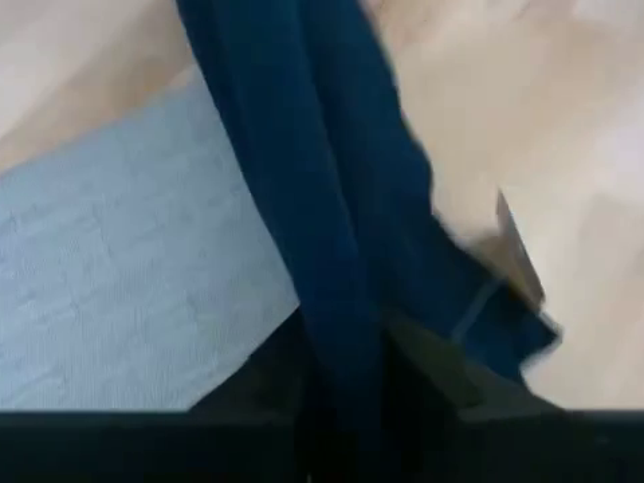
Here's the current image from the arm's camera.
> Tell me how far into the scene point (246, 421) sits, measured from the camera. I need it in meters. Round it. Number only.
0.03
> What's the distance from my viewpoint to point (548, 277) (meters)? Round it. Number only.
0.17
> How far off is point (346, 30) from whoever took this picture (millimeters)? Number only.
200
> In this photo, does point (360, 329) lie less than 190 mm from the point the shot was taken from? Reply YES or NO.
YES
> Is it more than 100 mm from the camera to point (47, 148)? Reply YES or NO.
YES
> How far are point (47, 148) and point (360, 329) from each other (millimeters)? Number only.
182
